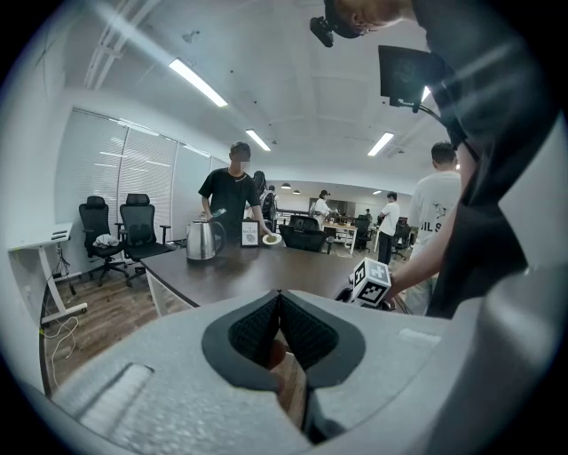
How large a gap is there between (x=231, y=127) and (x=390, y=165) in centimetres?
578.5

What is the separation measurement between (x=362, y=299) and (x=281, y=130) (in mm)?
5091

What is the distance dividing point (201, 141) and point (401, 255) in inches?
256.34

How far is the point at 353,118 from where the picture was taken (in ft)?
9.222

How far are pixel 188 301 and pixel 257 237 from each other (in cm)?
70.2

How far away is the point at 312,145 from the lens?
15.198 feet

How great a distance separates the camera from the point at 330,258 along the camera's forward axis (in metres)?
0.917

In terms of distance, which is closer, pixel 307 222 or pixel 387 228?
pixel 307 222

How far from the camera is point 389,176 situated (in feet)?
13.248

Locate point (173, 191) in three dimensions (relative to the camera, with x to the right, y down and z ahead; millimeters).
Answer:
(-2317, -735, 2394)

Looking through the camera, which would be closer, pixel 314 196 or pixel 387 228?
pixel 387 228

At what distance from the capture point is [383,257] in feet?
7.863

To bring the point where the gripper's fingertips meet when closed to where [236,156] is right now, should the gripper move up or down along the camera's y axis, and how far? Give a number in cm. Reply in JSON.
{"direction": "up", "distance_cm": 67.0}

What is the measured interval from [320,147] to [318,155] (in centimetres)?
33.3

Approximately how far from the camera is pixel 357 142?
153.34 inches

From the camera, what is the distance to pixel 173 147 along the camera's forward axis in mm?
2163

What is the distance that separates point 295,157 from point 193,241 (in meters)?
5.279

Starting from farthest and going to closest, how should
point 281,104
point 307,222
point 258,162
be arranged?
point 258,162 → point 281,104 → point 307,222

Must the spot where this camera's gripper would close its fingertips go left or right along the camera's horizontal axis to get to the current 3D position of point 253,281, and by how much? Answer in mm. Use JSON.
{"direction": "left", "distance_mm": 124}

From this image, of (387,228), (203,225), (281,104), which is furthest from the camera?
(281,104)

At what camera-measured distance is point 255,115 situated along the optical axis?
10.445 feet

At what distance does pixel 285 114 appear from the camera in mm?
3193

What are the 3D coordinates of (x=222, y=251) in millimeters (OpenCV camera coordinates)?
(-387, 168, 836)

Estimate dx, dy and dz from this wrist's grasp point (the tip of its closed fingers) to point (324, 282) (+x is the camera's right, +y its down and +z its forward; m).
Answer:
(0.192, 0.208, 0.465)

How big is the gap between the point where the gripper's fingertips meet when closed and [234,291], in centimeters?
42.6

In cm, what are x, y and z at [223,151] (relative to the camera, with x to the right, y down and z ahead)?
(-178.7, -229.2, 365.6)

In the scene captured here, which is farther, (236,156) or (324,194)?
(324,194)
